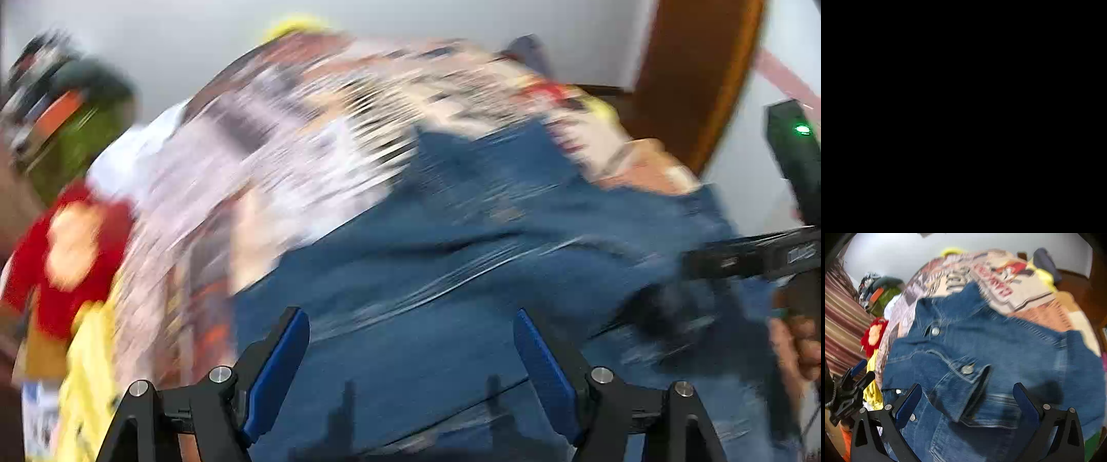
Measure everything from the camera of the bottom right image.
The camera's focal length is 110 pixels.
The actual distance between the red plush toy at [874, 335] and the newspaper-print cover at [1001, 279] is close to seventy-seven centimetres.
The red plush toy at [874, 335] appears at a camera distance of fifty-two centimetres.
The blue denim jacket at [1001, 345] is at a depth of nineteen centimetres.
The 3D distance between the blue denim jacket at [1001, 345] and point [982, 281] comes to twenty-one centimetres.
Point [1042, 308] is at a depth of nineteen centimetres.
A string stretched from point [1042, 308] to point [1035, 314] would measure three centimetres.
Between the newspaper-print cover at [1001, 279] and point [911, 408], the one lying at greater depth is the newspaper-print cover at [1001, 279].
